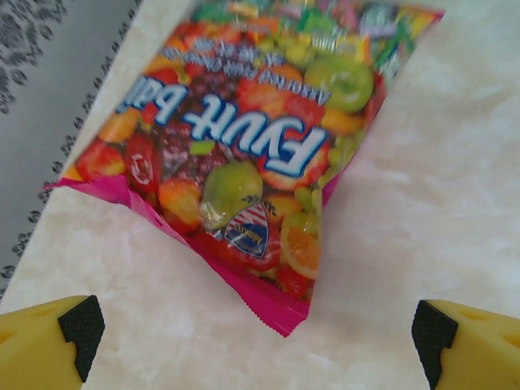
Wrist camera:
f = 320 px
[request] Report the distance the snack bag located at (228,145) lies ahead of the fingertips along the gripper's heading. No need to be exact. Tell me briefly.
[reply] Approximately 118 mm.
[request] What translation, sideways and vertical only, points the jaws at the snack bag? No need to be exact. Answer in a sentence.
[reply] It needs 17 mm left and 15 mm up.
